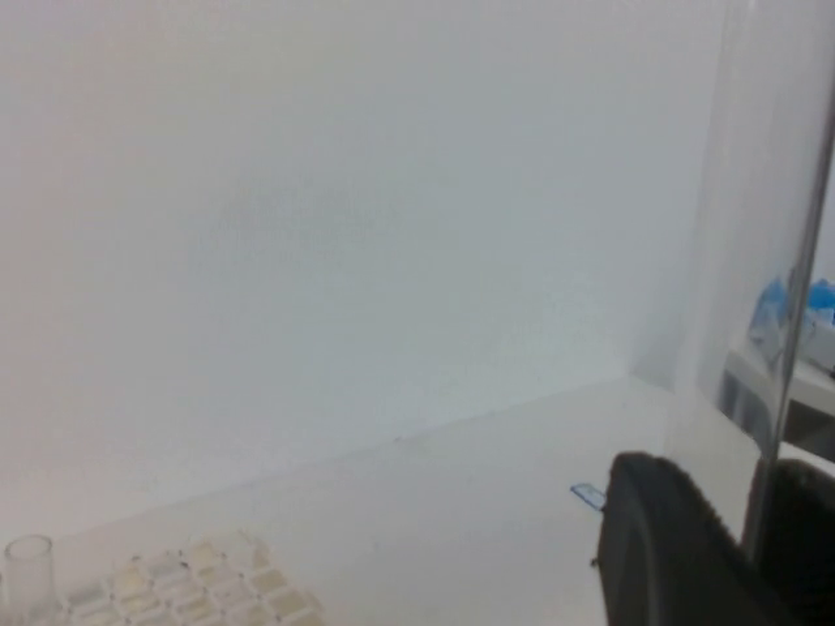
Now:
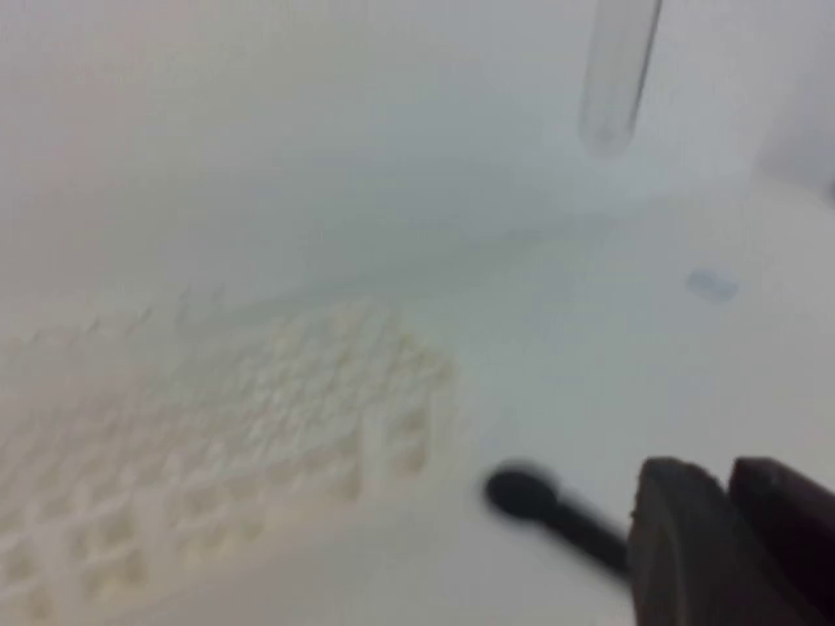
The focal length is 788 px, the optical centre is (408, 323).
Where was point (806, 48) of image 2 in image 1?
[596, 321]
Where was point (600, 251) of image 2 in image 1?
[416, 514]
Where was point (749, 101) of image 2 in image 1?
[549, 366]
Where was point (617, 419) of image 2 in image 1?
out of view
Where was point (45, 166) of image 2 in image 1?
out of view
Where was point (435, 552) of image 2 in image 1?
out of view
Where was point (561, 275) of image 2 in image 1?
[376, 544]
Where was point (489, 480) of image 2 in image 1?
out of view
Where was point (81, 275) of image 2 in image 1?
out of view
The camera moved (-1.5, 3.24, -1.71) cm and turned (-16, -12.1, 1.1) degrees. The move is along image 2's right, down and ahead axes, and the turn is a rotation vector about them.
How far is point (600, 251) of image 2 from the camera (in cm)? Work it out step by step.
Match in image 1: (416, 514)
Lens distortion: small
Without the rotation = (416, 514) rotated by (16, 12.1, -1.1) degrees = (585, 290)
Disparity in y = 290 - 251 = 39 px
Pixels from centre = 290 - 323 = -33 px
Depth = (focal length × move down - pixels from centre × move ahead) / disparity = (788 × 3.24 - (-33) × (-1.71)) / 39 = (2553.12 - 56.43) / 39 = 2496.69 / 39 = 64.0 cm
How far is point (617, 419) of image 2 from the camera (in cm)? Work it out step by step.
Match in image 1: out of view, so can't triangulate
Depth by eye ≈ 45.9 cm
